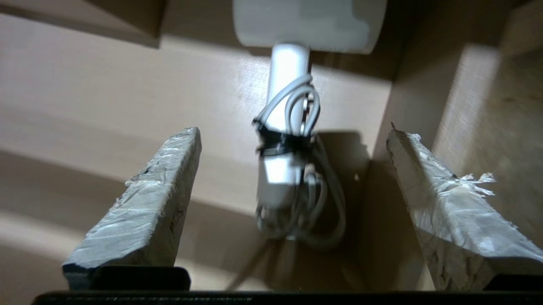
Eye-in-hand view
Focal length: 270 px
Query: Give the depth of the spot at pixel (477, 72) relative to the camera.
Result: 16.6 cm
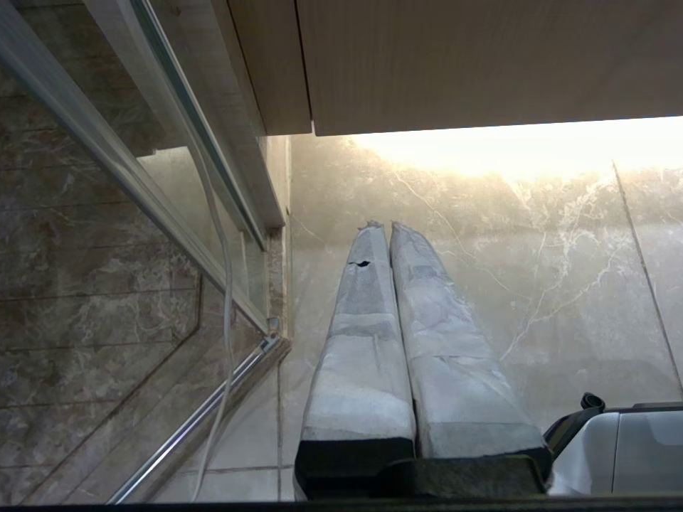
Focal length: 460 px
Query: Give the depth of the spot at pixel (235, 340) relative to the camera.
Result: 63.7 cm
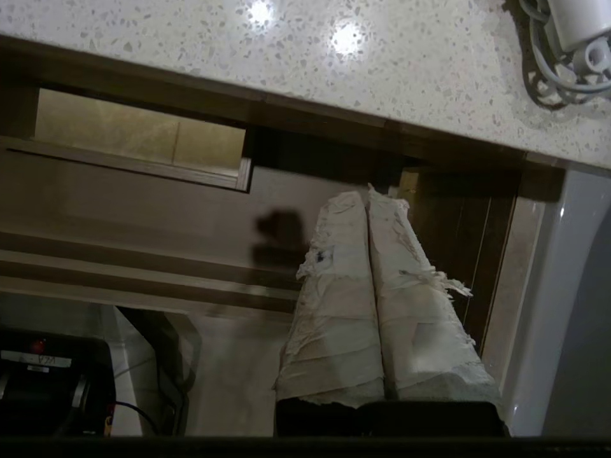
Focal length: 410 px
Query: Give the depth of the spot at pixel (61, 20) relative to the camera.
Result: 24.9 cm
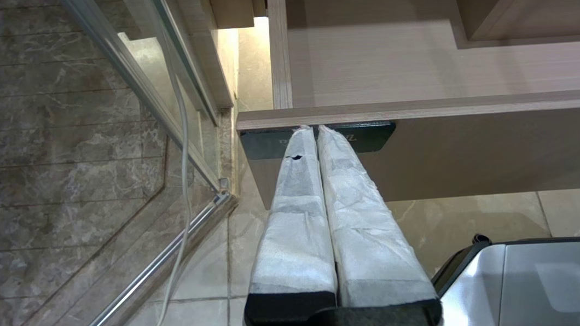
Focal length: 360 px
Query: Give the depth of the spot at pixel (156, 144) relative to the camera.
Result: 67.1 cm
